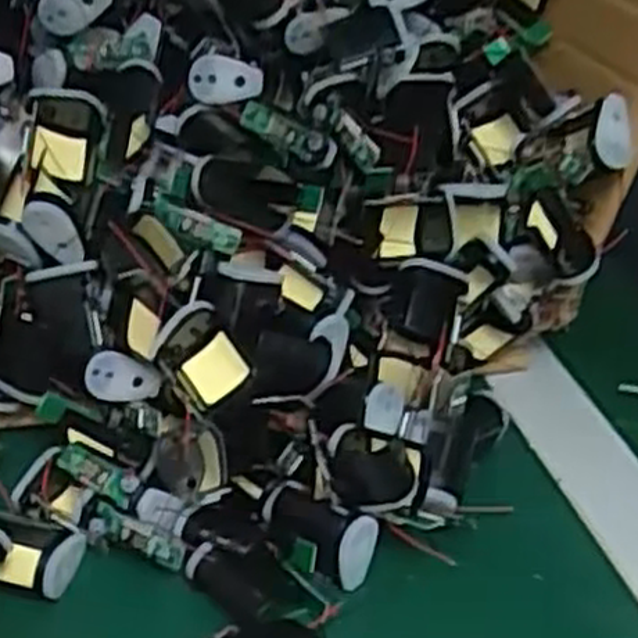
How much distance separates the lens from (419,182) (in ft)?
1.771

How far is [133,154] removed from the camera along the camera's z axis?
48.6 centimetres

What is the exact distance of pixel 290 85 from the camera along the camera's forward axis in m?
0.579

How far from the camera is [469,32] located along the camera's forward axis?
58.7 cm

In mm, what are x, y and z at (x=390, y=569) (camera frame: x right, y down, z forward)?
(30, 105, 427)

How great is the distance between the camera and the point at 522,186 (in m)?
0.542

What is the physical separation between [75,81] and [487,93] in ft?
0.702

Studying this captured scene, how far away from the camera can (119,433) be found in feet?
1.563

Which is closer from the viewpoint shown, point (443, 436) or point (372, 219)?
point (443, 436)

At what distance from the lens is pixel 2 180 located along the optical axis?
494mm

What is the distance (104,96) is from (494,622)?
298 mm

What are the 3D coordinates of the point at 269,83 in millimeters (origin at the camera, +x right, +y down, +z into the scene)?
(-28, -123, 572)

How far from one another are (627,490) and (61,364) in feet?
0.907

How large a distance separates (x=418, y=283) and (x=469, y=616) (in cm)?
18.1

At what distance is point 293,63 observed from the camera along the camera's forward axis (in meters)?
0.578

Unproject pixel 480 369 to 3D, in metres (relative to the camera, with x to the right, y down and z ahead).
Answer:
(0.086, 0.029, 0.569)

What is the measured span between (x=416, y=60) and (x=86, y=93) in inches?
6.92

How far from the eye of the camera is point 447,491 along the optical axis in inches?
17.93

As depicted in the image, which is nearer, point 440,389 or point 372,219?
point 440,389

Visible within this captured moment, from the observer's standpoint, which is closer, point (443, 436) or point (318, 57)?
point (443, 436)

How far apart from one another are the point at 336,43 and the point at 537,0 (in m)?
0.106
